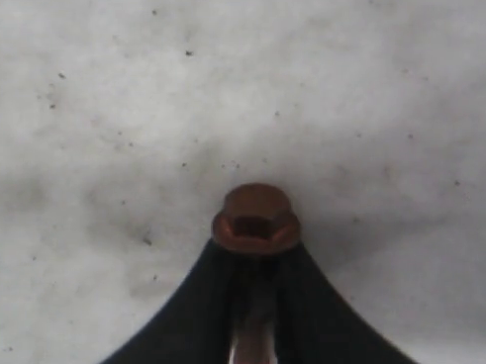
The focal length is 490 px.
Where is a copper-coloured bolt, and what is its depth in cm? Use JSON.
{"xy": [257, 224], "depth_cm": 10.5}
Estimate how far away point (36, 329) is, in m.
0.14
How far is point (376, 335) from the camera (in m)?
0.08
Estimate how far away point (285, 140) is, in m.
0.12
